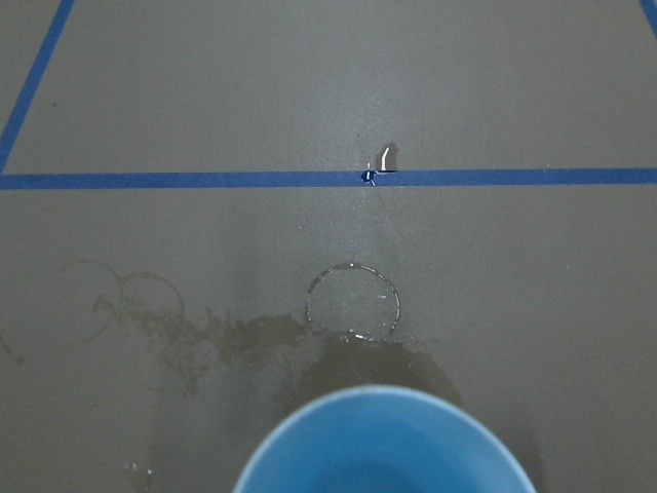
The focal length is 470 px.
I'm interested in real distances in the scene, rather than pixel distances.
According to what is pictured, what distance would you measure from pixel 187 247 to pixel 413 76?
170 millimetres

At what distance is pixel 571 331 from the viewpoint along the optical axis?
215 mm

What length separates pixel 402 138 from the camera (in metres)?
0.269

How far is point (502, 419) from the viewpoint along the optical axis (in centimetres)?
19.9

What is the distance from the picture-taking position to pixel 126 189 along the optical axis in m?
0.258

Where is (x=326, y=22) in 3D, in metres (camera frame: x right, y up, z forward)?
(-0.001, 0.149, 0.316)

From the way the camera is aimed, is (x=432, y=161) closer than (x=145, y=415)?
No

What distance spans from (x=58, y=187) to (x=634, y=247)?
0.303m

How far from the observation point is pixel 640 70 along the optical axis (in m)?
0.288

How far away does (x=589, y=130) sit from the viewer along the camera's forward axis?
26.7 cm

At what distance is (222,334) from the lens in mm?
219

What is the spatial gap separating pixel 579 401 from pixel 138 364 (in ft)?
0.636

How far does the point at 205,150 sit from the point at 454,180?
0.139 metres

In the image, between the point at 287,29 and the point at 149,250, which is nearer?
the point at 149,250

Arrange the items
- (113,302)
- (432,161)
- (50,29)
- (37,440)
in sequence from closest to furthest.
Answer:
(37,440) < (113,302) < (432,161) < (50,29)

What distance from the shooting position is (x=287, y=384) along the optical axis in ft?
0.682

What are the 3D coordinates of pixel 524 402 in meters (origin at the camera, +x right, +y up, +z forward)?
(0.083, -0.067, 0.202)

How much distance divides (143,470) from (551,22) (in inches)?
13.63

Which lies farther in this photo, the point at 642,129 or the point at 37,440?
the point at 642,129

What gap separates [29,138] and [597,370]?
32.4 centimetres

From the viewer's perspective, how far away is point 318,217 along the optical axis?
0.247m

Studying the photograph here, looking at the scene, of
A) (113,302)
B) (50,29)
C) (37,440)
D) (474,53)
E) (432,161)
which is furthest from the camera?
(50,29)

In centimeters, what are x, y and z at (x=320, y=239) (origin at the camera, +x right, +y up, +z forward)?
(-0.4, 0.2, 24.0)
